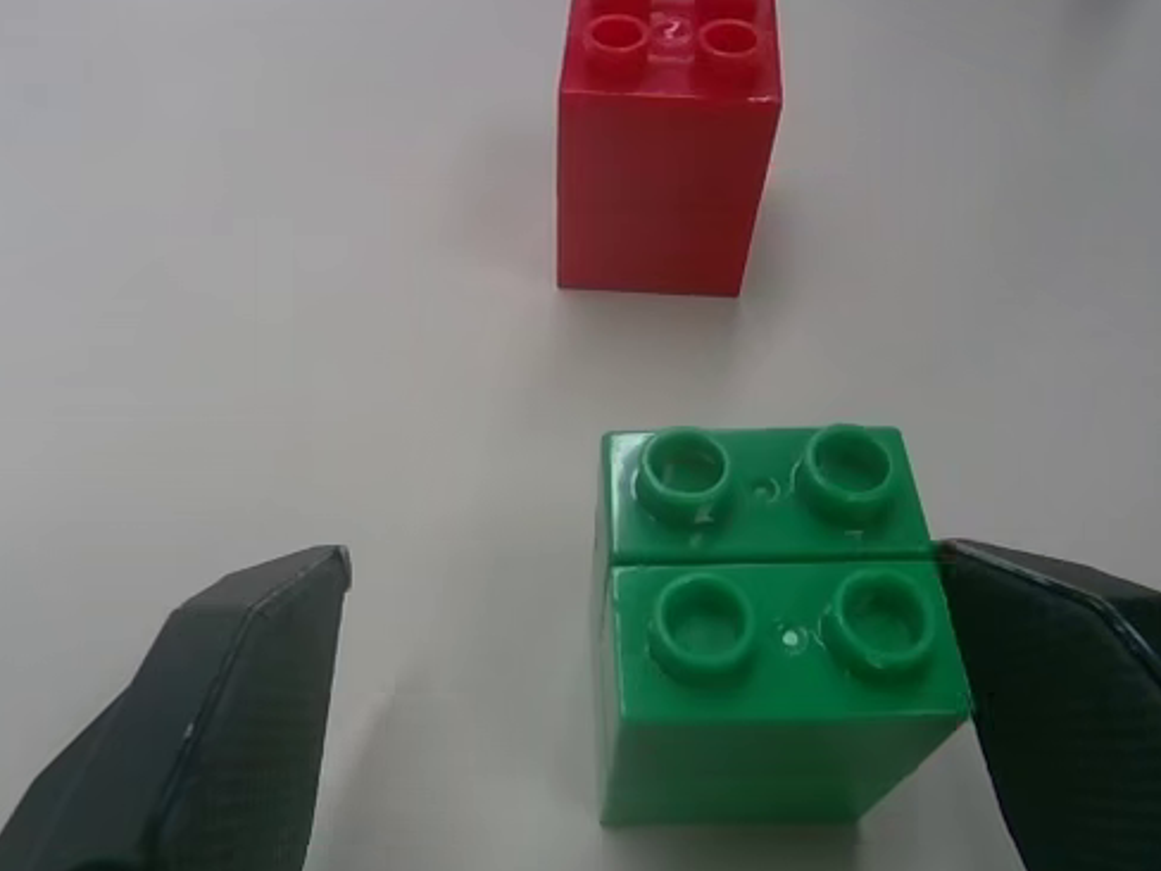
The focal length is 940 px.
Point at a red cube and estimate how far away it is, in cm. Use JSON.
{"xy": [672, 60], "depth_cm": 13.7}
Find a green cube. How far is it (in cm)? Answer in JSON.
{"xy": [783, 674], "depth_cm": 8.4}
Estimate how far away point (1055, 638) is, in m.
0.080
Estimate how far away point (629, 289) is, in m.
0.161
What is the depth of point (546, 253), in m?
0.168
